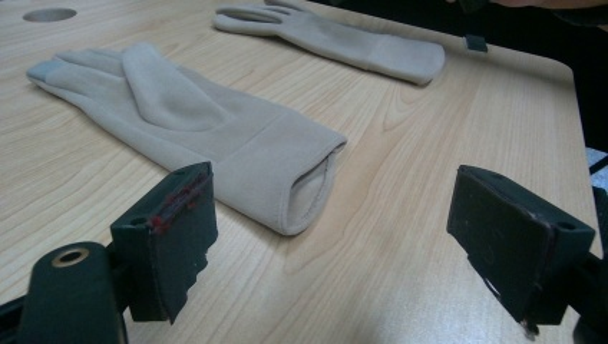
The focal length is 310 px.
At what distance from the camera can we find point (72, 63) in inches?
9.51

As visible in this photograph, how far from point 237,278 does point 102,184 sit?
0.095 metres

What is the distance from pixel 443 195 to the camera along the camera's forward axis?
6.91 inches

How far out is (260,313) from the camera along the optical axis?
0.122 metres

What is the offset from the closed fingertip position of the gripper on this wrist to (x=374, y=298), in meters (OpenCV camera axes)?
(0.020, 0.045, 0.016)

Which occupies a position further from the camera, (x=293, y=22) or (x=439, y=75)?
(x=293, y=22)

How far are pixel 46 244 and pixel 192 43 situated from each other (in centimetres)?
23.5

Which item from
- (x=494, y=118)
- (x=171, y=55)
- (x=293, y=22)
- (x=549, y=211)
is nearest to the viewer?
(x=549, y=211)

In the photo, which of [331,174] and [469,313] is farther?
[331,174]

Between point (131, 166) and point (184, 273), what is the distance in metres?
0.124

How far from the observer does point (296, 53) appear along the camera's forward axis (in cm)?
30.5

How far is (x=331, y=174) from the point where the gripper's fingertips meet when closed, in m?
0.068

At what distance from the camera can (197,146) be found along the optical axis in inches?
7.57

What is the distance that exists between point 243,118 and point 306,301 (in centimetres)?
13.1

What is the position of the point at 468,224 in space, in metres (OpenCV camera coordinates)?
(0.047, 0.015, 0.090)

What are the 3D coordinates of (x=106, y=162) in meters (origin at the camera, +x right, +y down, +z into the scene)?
(-0.114, -0.006, 0.178)

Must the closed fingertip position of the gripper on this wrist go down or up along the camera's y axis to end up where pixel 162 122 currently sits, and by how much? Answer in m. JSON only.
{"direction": "up", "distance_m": 0.041}

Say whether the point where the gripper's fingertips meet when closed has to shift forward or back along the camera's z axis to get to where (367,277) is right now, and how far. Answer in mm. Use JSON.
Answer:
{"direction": "forward", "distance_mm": 23}

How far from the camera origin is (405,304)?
0.420ft

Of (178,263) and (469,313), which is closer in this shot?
(178,263)

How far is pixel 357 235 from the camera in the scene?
0.498 ft

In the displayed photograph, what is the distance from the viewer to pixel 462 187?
0.302 ft

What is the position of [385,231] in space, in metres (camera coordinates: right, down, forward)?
(0.040, 0.029, 0.155)

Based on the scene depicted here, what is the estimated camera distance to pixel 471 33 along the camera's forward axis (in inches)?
15.74

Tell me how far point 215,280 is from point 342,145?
0.360 feet

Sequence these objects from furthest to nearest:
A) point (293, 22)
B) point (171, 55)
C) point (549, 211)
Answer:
point (293, 22) > point (171, 55) > point (549, 211)

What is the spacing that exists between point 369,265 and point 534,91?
25.4 centimetres
